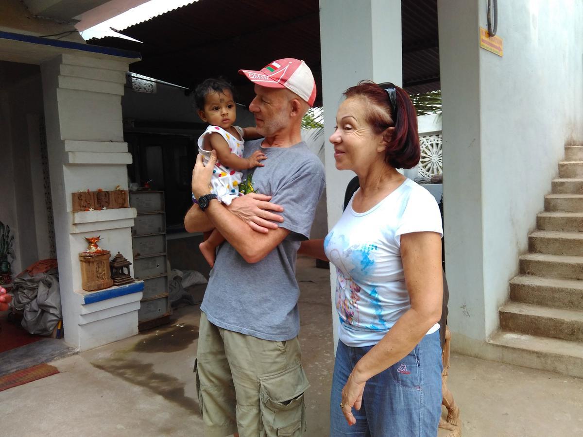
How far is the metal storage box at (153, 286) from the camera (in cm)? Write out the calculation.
Opposite edges: (143, 290), (168, 290)
Real span ≈ 26.9 cm
Span in the image = 168 - 143 = 25 px
Focal length ≈ 440 px
Distance = focal length * real span / span in the image = 440 * 26.9 / 25 = 473.4 cm
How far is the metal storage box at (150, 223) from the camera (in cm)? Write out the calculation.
Opposite edges: (132, 228), (165, 223)
Real span ≈ 36.5 cm
Span in the image = sqrt((165 - 132)^2 + (228 - 223)^2) = 33 px
Distance = focal length * real span / span in the image = 440 * 36.5 / 33 = 486.7 cm
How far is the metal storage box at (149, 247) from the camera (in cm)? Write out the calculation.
Opposite edges: (132, 247), (166, 244)
Real span ≈ 36.5 cm
Span in the image = sqrt((166 - 132)^2 + (247 - 244)^2) = 34 px
Distance = focal length * real span / span in the image = 440 * 36.5 / 34 = 472.4 cm
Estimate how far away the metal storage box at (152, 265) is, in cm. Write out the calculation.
Opposite edges: (133, 270), (167, 265)
Real span ≈ 36.2 cm
Span in the image = sqrt((167 - 133)^2 + (270 - 265)^2) = 34 px
Distance = focal length * real span / span in the image = 440 * 36.2 / 34 = 468.5 cm
